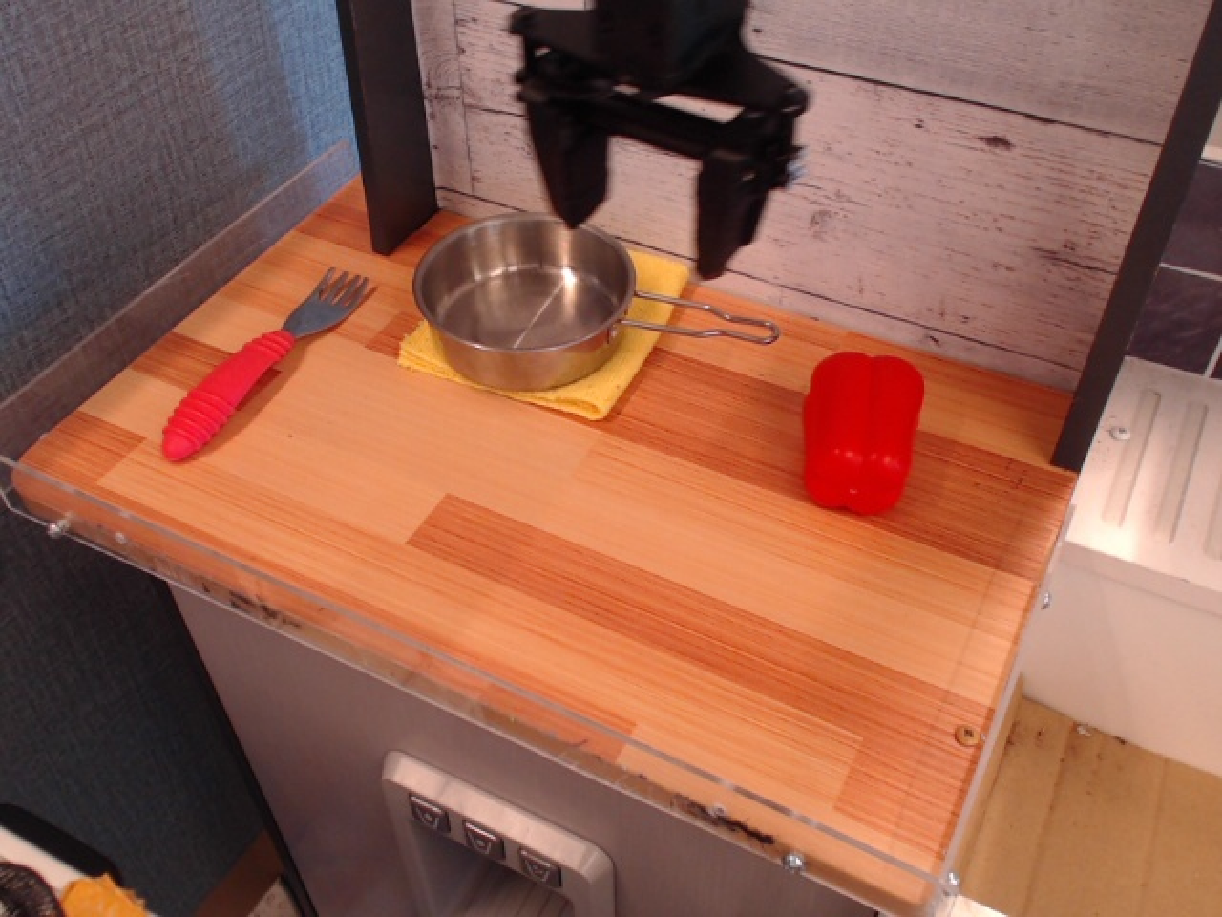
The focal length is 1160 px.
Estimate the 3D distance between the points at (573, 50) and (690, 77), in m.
0.039
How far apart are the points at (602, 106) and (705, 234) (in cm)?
5.2
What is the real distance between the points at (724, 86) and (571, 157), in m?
0.067
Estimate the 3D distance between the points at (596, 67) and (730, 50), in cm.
4.1
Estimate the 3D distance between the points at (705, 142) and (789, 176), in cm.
2.8
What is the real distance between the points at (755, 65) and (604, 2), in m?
0.048
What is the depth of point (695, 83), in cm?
33.9
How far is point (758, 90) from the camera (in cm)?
33.5
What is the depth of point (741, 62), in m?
0.345
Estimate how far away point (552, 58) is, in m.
0.371
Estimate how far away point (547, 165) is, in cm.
38.6
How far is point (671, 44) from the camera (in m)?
0.330
